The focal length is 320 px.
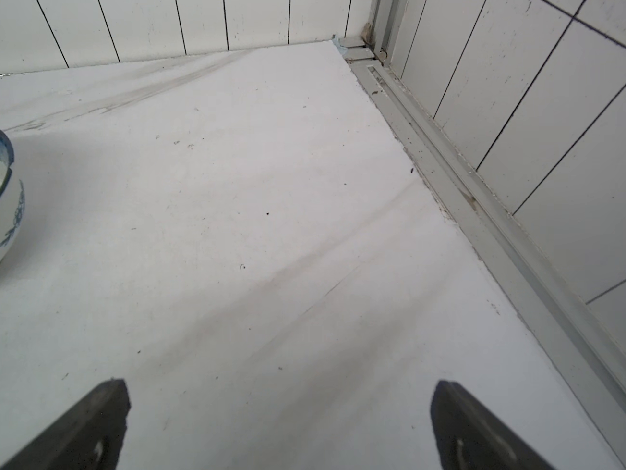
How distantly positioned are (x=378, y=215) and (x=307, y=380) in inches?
4.65

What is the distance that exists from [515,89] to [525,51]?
2.7 cm

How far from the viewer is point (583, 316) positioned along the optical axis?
0.729 feet

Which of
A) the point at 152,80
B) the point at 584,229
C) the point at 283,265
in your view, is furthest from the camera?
the point at 152,80

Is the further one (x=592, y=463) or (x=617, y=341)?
(x=617, y=341)

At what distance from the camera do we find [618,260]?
238 mm

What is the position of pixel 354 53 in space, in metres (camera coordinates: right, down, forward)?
(0.051, -0.217, 0.408)

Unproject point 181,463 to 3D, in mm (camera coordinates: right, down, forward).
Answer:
(-59, 93, 142)

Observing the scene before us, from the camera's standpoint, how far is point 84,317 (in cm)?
17.1

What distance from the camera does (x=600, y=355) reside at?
0.680ft

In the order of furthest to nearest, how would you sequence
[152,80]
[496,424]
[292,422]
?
1. [152,80]
2. [292,422]
3. [496,424]

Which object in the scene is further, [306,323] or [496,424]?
[306,323]

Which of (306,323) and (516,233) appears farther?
(516,233)

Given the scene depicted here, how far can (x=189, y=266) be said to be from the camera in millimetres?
196

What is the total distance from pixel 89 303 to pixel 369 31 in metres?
0.43

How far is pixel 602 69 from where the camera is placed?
234 millimetres

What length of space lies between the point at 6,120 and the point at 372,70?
37.9 centimetres

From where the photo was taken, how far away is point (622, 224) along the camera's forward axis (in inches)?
9.31

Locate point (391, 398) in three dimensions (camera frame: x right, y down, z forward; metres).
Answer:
(0.038, 0.075, 0.170)

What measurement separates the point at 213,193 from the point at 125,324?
0.10 metres

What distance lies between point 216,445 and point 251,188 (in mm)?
151

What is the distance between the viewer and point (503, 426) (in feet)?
0.27

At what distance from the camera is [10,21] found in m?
0.29
